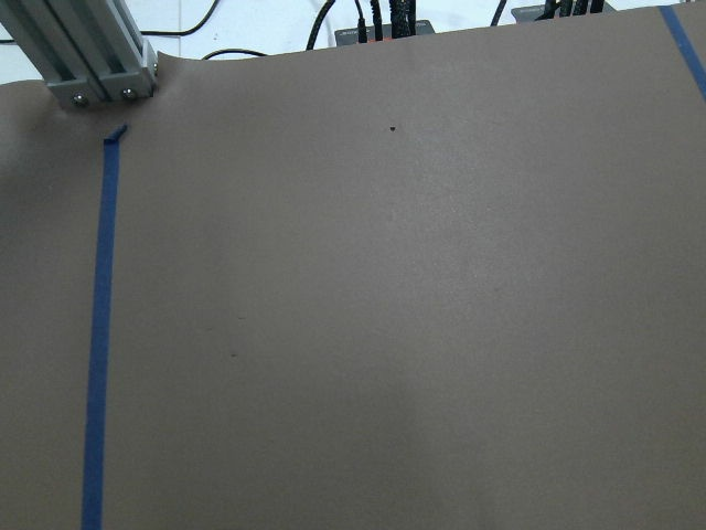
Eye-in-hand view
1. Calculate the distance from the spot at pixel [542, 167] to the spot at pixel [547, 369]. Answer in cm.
Close to 13.0 centimetres.
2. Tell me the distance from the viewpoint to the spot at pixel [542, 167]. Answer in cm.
It's roughly 32.6 centimetres from the lens.
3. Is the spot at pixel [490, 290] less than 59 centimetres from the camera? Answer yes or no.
Yes.
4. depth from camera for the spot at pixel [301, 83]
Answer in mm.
It's about 360 millimetres away.
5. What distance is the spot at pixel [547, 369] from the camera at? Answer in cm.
It's roughly 27.4 centimetres from the lens.
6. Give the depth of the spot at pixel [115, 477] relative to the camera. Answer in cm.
25.8 centimetres or so.
